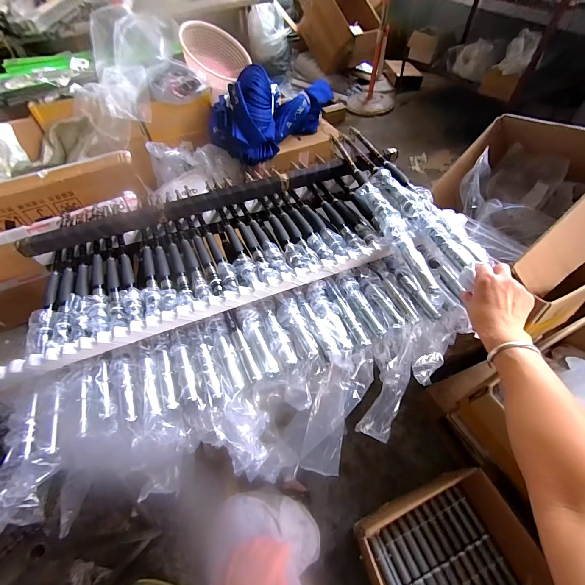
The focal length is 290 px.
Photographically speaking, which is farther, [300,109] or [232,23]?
[232,23]

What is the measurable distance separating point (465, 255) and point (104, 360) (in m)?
0.68

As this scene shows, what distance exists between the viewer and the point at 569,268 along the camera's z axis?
619 mm

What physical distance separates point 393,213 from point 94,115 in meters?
1.48

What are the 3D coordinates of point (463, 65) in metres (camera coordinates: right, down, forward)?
(1.081, -1.436, 1.818)

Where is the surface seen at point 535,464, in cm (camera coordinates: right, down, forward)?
(24.3, 17.2, 28.7)

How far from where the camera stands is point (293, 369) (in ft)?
1.61

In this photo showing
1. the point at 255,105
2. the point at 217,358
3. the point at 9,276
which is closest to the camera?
the point at 217,358

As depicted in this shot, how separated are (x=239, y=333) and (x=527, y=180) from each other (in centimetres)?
83.1

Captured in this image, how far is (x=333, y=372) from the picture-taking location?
0.52 metres

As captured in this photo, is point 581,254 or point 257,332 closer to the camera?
point 257,332

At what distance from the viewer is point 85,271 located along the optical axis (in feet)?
2.10

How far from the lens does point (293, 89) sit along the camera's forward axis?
224.1cm

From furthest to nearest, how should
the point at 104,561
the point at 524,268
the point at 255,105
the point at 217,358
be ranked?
the point at 255,105, the point at 104,561, the point at 524,268, the point at 217,358

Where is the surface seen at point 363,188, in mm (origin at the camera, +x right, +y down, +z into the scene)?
(164, -242, 667)

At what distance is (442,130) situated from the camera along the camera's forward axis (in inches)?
80.99

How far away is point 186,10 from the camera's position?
1.65 metres

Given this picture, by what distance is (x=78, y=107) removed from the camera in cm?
129.8

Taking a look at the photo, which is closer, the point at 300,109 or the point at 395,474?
the point at 395,474

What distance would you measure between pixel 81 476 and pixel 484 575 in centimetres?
95.5

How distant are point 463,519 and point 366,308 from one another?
70.9cm

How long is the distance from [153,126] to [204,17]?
0.83 m

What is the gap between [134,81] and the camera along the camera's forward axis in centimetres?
139.9
